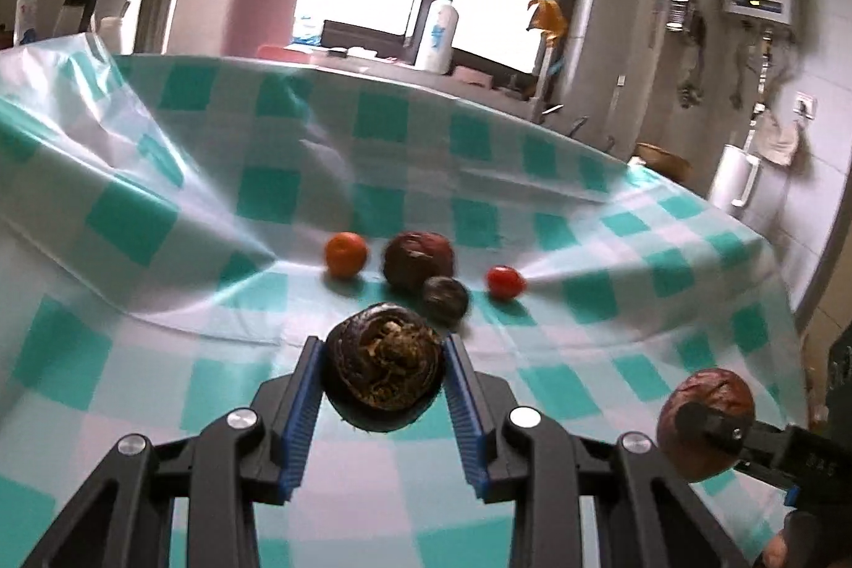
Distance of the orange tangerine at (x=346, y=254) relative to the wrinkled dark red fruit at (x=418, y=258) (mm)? 61
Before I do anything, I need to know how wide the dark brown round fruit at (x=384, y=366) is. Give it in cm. 3.5
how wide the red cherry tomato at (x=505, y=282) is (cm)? 3.9
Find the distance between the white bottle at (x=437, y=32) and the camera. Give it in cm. 94.7
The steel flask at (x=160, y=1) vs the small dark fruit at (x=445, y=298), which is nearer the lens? small dark fruit
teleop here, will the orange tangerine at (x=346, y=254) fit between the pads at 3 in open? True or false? true
